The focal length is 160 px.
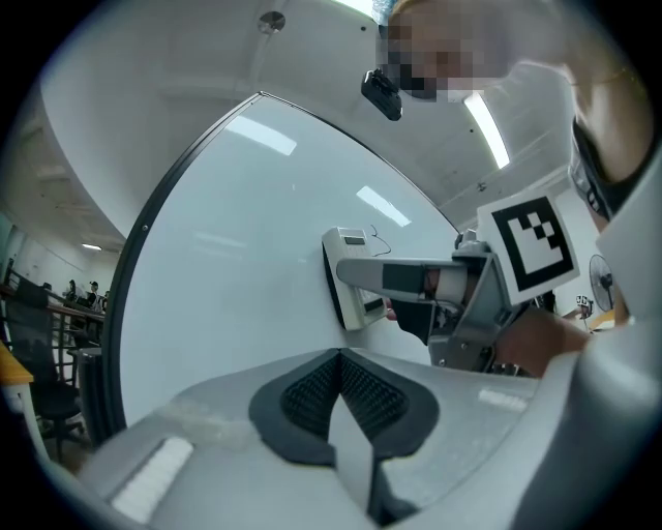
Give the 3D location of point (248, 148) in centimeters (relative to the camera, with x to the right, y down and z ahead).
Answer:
(-12.0, -16.8, 17.5)

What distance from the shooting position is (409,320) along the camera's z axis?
0.534 ft

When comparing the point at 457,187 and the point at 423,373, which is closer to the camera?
the point at 423,373

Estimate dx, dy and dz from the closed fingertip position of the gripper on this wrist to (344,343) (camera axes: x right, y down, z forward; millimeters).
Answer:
(6, 37, 62)

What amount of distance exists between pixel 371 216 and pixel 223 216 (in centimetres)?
23.5

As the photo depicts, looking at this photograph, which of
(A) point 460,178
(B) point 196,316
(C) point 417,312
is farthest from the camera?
(A) point 460,178

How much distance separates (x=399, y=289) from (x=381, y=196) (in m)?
0.28

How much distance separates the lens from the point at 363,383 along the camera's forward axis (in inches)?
2.86

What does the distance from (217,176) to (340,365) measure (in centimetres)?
22.7

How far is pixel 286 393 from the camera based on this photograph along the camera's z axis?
53 millimetres

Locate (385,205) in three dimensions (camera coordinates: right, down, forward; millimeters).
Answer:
(115, -134, 321)

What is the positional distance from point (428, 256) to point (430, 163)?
2028 millimetres

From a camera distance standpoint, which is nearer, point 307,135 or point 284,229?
point 284,229

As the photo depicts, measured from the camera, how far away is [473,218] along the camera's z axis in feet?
5.99

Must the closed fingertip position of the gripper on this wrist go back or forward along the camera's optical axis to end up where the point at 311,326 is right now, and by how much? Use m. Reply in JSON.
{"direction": "forward", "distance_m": 0.048}

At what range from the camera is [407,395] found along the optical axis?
0.05 m

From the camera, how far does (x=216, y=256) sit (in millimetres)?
127

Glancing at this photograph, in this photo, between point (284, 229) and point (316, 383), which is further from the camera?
point (284, 229)

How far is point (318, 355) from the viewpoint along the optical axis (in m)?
0.09

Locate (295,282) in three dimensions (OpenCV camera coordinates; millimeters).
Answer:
(-40, 17, 163)

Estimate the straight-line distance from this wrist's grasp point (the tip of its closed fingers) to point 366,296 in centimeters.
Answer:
5.9

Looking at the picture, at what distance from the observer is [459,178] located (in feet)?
5.36

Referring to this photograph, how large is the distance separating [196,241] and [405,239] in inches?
13.98

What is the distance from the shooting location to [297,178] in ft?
0.68

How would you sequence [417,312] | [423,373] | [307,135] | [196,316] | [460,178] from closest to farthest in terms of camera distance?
[423,373] → [196,316] → [417,312] → [307,135] → [460,178]

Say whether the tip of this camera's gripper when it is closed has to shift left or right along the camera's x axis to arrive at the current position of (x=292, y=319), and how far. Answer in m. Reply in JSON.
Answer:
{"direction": "left", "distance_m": 0.049}

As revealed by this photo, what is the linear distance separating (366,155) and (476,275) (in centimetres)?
40.9
